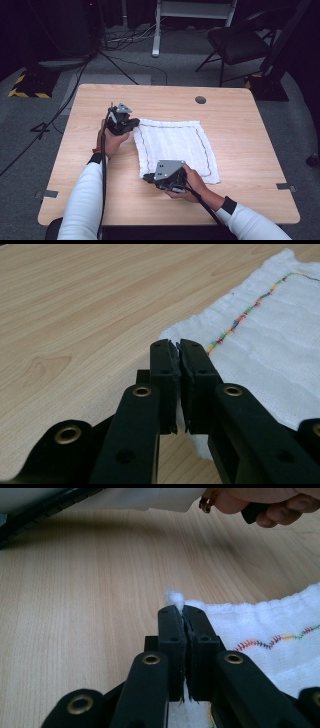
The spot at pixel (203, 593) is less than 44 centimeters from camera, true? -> yes
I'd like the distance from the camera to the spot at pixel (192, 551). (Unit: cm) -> about 23.8 centimeters
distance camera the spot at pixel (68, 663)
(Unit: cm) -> about 15.1 centimeters
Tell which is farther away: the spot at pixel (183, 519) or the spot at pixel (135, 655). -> the spot at pixel (183, 519)
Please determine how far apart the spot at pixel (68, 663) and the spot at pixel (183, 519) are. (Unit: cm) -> about 21.1 centimeters
